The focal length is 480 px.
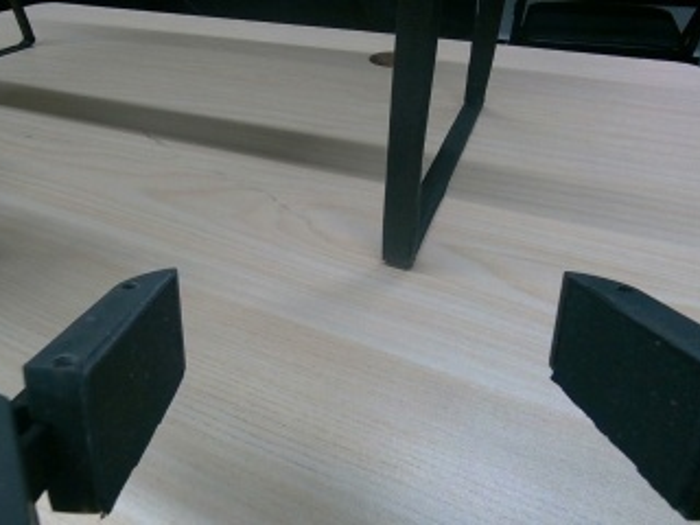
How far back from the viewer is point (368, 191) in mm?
168

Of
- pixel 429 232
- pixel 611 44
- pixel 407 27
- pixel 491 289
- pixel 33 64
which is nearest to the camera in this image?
pixel 407 27

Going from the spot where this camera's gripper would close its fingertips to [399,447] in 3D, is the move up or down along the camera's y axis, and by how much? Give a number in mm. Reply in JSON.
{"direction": "down", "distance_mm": 29}

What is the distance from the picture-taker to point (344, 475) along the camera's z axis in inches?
3.43

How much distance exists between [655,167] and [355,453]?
0.538ft

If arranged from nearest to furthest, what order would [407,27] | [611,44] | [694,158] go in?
[407,27]
[694,158]
[611,44]

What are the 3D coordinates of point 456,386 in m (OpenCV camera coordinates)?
(0.023, 0.027, 0.104)

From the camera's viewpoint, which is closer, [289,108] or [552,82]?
[289,108]

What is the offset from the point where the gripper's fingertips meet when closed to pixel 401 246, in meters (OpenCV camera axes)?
(0.011, -0.011, 0.016)

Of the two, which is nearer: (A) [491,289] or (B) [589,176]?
(A) [491,289]

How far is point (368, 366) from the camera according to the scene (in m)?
0.107

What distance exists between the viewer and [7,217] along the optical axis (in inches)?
5.95

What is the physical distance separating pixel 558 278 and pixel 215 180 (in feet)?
0.388

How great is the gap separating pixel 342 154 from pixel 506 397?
0.119 meters

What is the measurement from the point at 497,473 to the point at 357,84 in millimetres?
216

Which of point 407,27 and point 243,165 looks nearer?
point 407,27

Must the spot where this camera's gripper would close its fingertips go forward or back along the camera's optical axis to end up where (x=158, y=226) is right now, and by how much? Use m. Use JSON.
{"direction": "forward", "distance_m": 0.036}

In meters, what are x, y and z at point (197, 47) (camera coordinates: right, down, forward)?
(-0.103, -0.146, 0.316)

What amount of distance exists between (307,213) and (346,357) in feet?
0.204

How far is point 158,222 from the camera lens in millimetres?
151

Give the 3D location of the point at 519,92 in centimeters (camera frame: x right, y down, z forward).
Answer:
(8.6, -8.7, 24.8)

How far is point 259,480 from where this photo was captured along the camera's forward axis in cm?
8.6

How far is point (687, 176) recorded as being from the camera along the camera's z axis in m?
0.180

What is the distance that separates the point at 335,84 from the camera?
25.5cm

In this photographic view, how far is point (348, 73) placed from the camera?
27.1cm

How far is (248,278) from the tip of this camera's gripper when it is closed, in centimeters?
3.5

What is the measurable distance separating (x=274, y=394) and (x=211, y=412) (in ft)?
0.044
